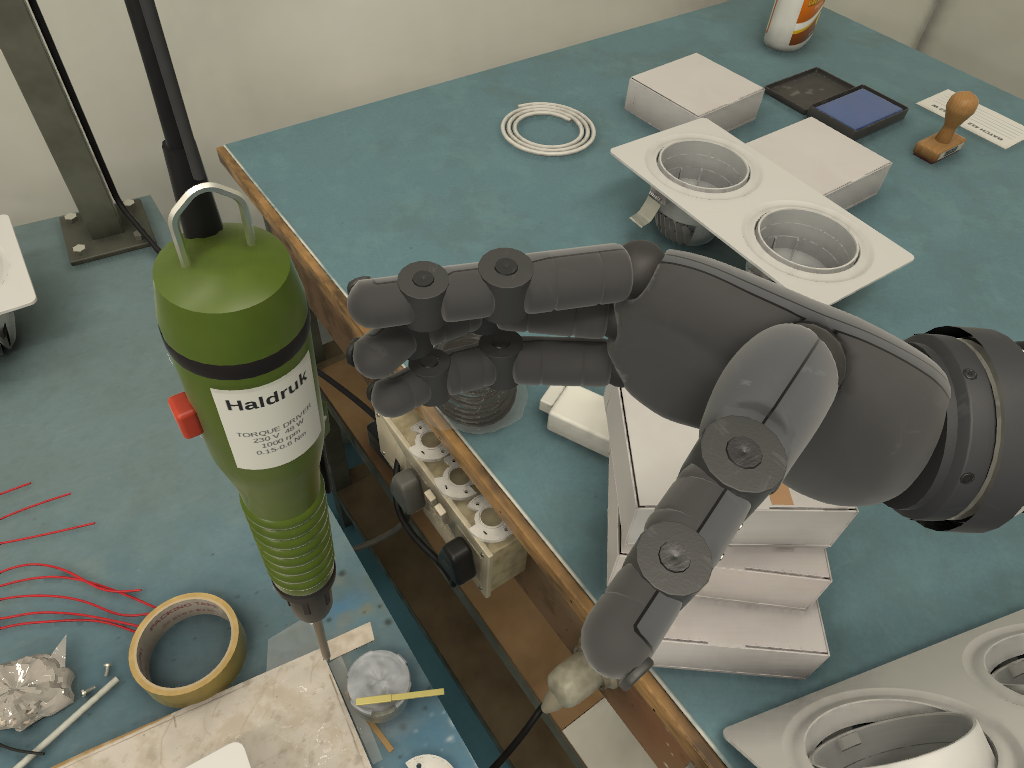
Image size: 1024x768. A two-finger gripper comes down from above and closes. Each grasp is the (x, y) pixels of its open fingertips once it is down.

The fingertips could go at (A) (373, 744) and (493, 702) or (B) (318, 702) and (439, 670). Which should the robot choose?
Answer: B

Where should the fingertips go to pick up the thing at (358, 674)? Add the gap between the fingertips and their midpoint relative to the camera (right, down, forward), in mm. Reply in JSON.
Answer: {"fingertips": [[383, 640], [406, 735]], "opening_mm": 61, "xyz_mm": [-75, 192, 458]}

